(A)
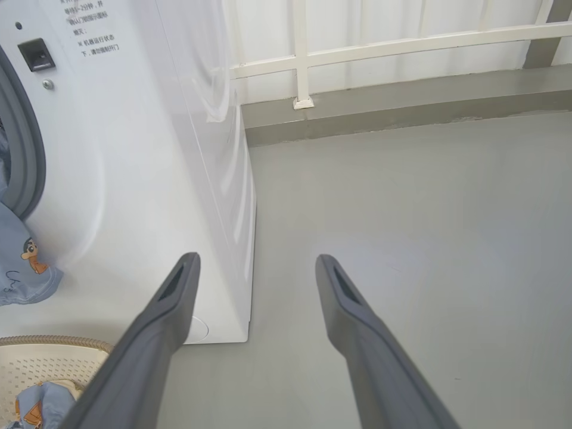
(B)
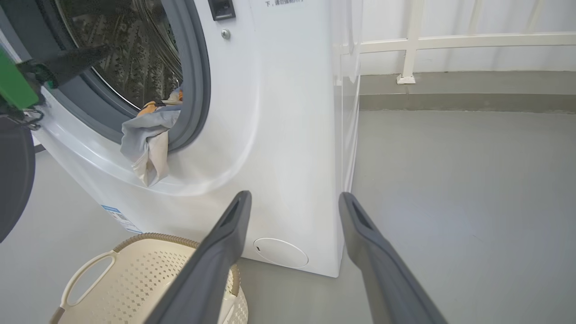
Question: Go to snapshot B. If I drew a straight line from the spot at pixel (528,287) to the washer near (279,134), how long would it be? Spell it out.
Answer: Twenty inches

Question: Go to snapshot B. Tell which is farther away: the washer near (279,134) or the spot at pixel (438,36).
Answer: The spot at pixel (438,36)

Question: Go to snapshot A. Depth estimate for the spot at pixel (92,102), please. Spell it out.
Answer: Eight inches

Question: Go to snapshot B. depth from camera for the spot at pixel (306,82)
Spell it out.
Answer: Seven inches

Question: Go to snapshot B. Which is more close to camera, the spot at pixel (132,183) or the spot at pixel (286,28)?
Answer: The spot at pixel (286,28)

